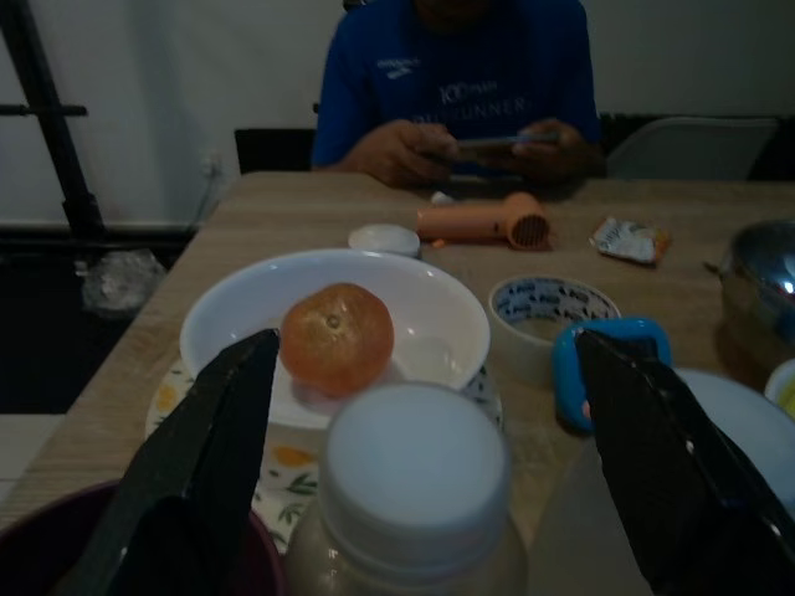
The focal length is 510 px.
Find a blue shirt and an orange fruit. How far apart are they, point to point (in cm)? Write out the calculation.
Blue shirt: pixel (452, 76), depth ≈ 74.6 cm
Orange fruit: pixel (337, 339), depth ≈ 25.1 cm
Gap across the image ≈ 36.2 cm
Depth gap = 74.6 − 25.1 = 49.5 cm
Straight-line distance = √(gap across the image² + depth gap²) = √(36.2² + 49.5²) = 61.3 cm
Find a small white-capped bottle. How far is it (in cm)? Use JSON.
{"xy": [414, 491], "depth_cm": 9.3}
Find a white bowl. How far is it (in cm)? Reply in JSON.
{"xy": [429, 323], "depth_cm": 30.5}
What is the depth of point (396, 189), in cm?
61.3
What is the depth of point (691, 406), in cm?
7.6
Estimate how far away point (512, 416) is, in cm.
29.3
